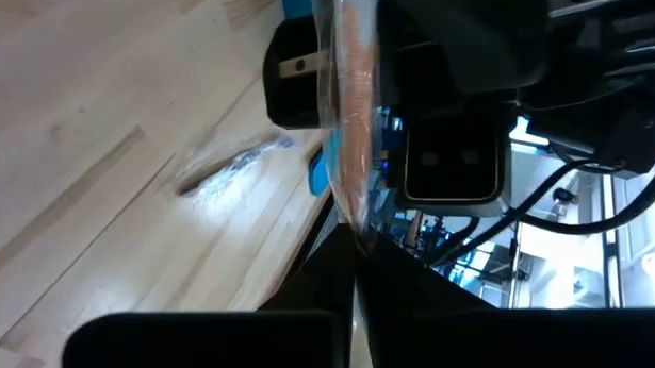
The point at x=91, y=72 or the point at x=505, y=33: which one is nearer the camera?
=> The point at x=505, y=33
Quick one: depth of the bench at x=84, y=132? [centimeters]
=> 22 cm
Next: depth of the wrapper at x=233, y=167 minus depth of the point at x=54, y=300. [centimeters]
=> 14 cm
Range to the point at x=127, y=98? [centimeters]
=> 24 cm
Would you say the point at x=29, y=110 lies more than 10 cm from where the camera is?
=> Yes
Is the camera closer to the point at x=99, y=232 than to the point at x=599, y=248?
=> Yes
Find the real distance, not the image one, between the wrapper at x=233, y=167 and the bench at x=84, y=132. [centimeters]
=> 16 cm
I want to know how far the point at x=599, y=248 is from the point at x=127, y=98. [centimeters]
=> 413 cm
